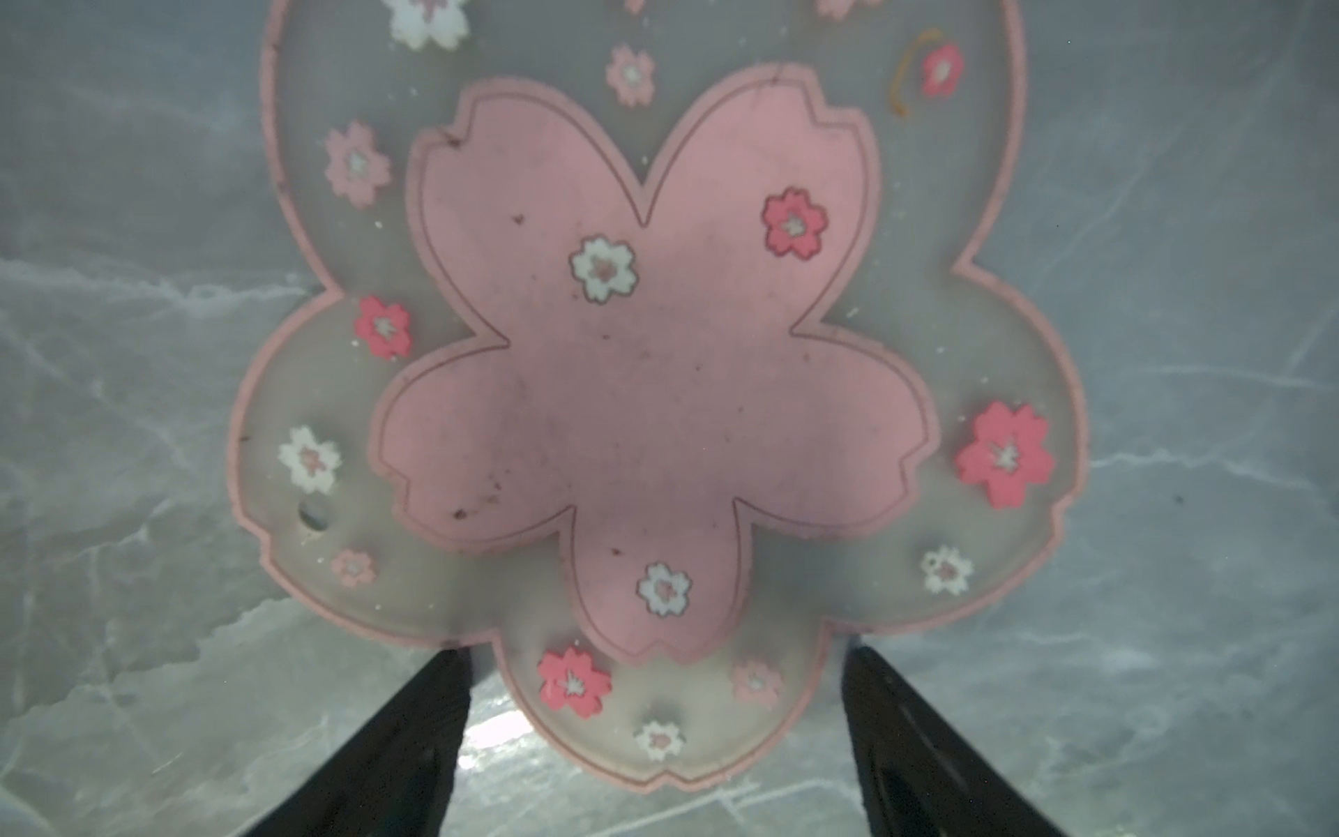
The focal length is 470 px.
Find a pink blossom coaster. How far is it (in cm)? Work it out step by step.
Location: (648, 420)
Endpoints: (240, 395), (1080, 395)
Span in the image = 1080 − 240 = 840 px
Actual span ≈ 15.3 cm
Distance from the camera = focal length × actual span / span in the image = 470 × 15.3 / 840 = 8.6 cm
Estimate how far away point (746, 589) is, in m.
0.09
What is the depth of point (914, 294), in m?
0.08
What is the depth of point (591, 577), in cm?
9.2
